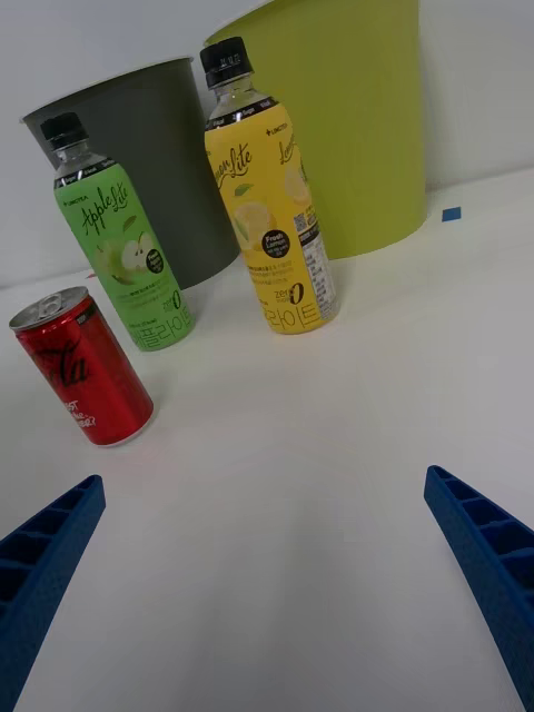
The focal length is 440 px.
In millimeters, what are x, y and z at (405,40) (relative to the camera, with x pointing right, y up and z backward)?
(121, 273, -372)

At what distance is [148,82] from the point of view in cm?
42.3

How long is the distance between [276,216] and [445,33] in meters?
0.353

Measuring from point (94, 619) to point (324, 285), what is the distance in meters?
0.264

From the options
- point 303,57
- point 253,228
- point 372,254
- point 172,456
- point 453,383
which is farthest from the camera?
point 372,254

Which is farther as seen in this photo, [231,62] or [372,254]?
[372,254]

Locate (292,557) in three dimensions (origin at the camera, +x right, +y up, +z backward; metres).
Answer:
(0.012, -0.092, -0.199)

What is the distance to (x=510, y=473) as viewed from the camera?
198mm

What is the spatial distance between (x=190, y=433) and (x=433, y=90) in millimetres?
482

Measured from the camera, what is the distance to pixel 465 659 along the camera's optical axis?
0.147 meters

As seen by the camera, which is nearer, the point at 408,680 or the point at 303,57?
the point at 408,680

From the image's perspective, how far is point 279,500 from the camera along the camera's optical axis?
0.228m

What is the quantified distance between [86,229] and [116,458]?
191mm

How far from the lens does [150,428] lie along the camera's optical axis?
0.319 meters

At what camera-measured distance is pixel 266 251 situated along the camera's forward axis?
0.323 meters

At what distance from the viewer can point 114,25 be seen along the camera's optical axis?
0.544 m

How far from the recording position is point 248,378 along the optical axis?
1.092 feet

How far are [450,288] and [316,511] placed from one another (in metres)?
0.223

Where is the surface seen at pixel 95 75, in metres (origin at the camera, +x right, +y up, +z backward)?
(-0.230, 0.380, -0.582)

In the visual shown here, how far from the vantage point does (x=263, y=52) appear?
36.1 centimetres

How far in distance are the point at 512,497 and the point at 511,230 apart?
0.974 feet

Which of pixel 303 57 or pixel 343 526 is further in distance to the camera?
pixel 303 57

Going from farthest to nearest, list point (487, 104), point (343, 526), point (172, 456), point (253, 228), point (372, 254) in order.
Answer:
point (487, 104), point (372, 254), point (253, 228), point (172, 456), point (343, 526)
